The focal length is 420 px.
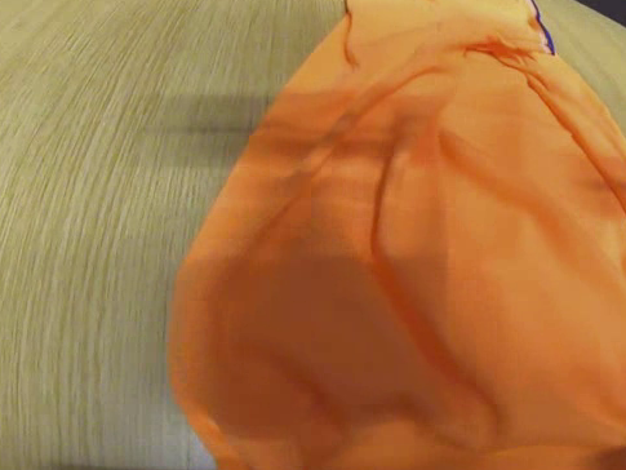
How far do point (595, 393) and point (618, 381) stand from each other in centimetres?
1.9

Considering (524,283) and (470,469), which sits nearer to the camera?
(470,469)

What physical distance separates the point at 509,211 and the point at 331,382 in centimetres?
12.9

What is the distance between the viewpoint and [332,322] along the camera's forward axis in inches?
5.78

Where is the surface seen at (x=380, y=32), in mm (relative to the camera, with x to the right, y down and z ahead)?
(46, -162, 253)

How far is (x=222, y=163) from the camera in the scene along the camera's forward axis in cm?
19.0

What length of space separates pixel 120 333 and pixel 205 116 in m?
0.129

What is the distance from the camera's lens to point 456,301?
15.7 centimetres

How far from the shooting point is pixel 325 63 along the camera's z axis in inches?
9.04

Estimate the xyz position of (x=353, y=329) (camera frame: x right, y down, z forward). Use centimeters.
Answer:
(1.5, 3.9, 14.6)

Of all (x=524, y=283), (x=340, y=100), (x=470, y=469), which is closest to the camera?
(x=470, y=469)

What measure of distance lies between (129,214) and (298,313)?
90 millimetres

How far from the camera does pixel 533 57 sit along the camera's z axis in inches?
11.05

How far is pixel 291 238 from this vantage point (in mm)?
166

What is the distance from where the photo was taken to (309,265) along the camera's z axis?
16.0 cm

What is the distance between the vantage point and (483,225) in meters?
0.181

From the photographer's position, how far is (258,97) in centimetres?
21.4

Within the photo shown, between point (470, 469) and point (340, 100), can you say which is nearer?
point (470, 469)

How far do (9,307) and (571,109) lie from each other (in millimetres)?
368

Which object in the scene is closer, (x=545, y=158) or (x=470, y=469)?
(x=470, y=469)

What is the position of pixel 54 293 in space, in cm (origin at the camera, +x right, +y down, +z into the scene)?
(-10.9, 2.3, 14.9)

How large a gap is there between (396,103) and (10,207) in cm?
20.7

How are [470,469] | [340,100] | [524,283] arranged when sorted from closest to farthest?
[470,469], [524,283], [340,100]
